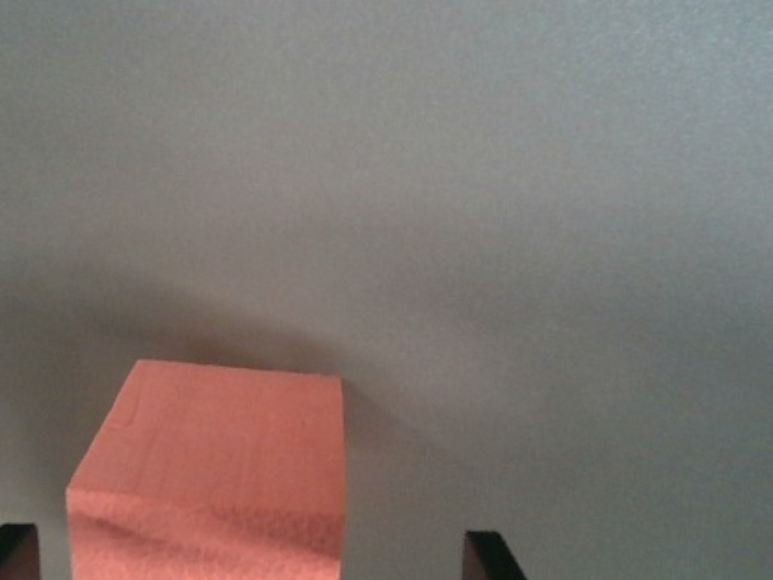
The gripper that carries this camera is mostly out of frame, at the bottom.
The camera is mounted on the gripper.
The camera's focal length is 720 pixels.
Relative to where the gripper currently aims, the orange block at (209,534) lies 0.7 centimeters left and 1.6 centimeters up.
